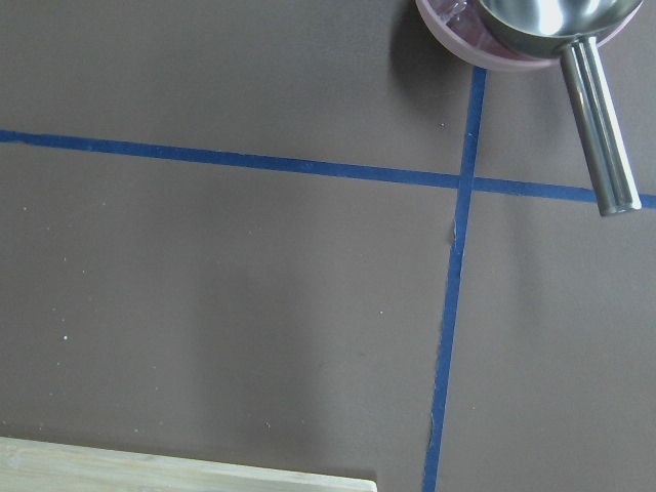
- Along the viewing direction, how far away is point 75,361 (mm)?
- 375 mm
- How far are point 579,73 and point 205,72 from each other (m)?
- 0.26 m
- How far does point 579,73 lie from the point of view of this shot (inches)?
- 10 in
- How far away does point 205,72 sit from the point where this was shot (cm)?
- 36 cm
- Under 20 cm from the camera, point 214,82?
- no
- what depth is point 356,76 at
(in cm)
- 36 cm
